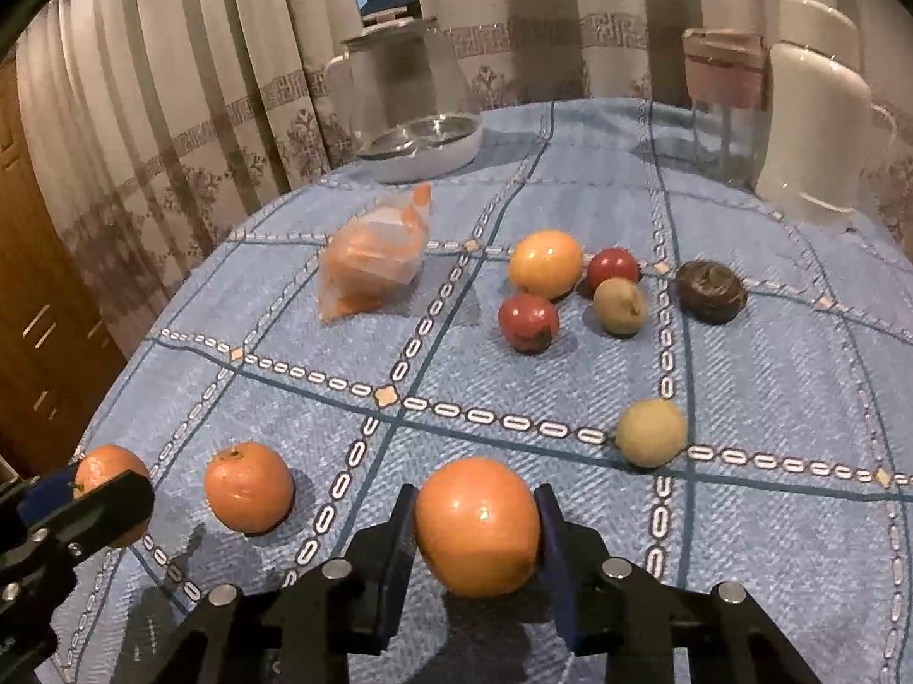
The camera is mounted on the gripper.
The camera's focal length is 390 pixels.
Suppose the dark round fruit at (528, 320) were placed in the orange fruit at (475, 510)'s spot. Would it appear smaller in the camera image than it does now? no
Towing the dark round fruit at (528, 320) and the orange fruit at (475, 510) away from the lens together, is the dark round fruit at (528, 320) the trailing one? no
